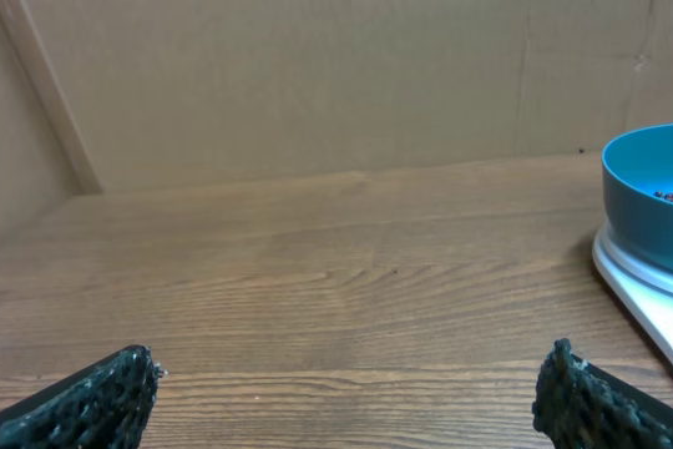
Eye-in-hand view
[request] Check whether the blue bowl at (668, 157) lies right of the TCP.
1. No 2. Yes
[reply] 2.
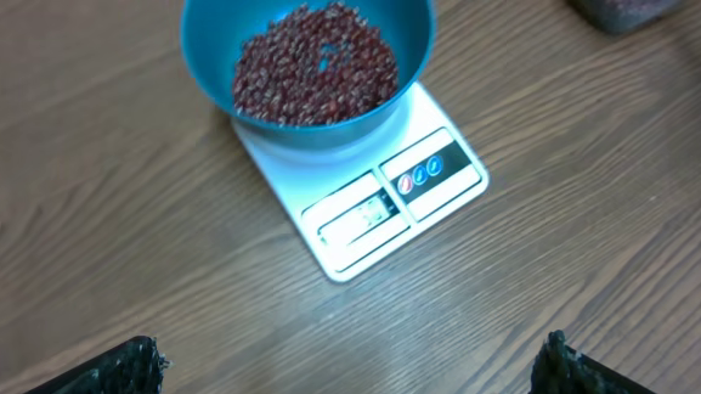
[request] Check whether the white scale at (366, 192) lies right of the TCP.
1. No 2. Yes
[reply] 2.
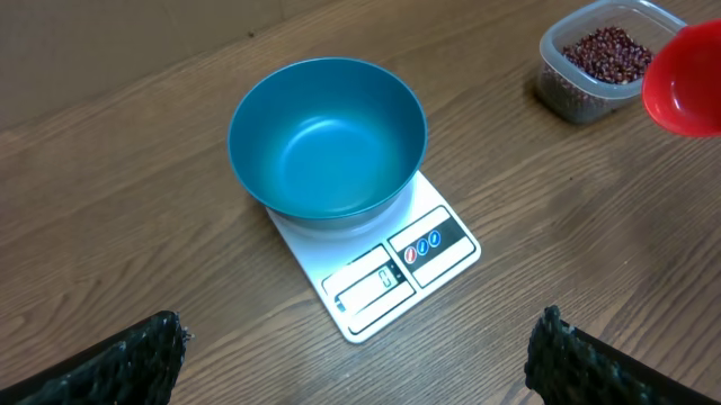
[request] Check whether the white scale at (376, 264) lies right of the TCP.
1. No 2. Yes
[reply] 2.
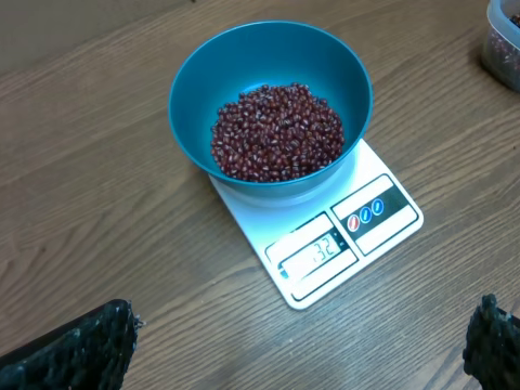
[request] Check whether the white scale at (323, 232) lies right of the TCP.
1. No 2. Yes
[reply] 2.
